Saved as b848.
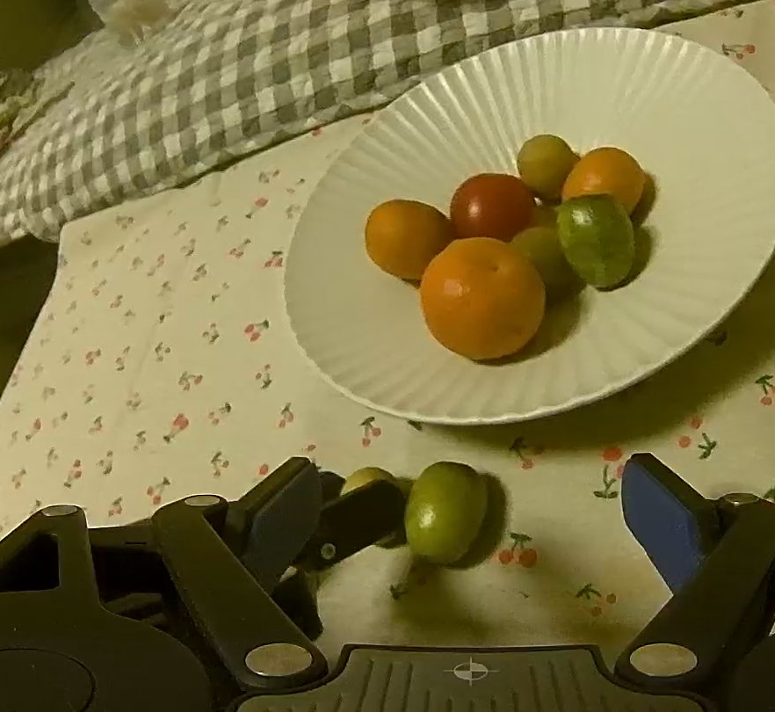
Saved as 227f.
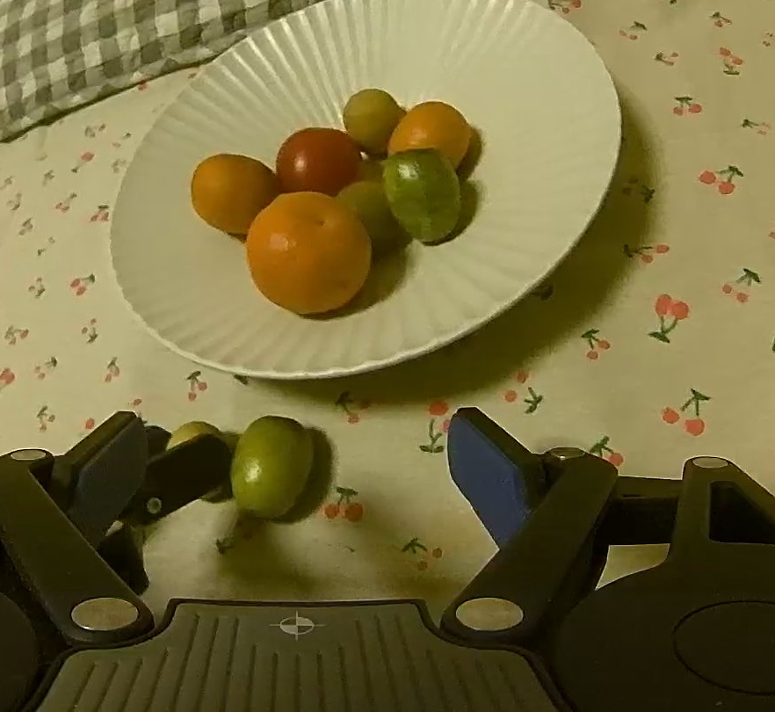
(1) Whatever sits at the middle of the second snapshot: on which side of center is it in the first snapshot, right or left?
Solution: right
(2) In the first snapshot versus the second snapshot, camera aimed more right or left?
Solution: left
